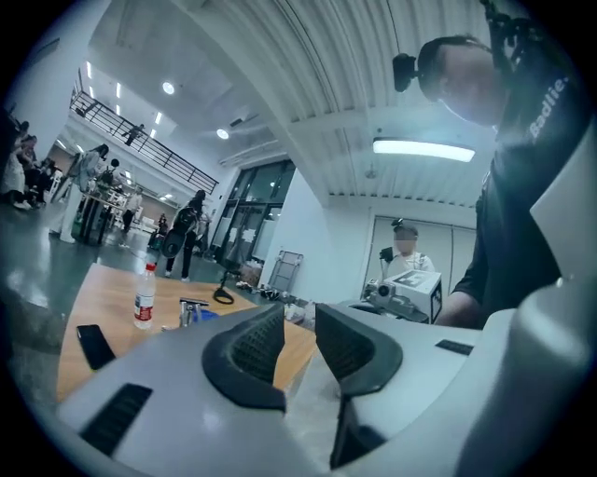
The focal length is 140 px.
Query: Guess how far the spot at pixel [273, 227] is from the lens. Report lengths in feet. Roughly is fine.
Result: 13 feet
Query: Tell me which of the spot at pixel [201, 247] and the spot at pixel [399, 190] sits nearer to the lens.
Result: the spot at pixel [399, 190]
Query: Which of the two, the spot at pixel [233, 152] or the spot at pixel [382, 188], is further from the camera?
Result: the spot at pixel [233, 152]
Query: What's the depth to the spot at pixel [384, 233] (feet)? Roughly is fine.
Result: 9 feet
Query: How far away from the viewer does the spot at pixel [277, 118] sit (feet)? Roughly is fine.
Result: 5 feet
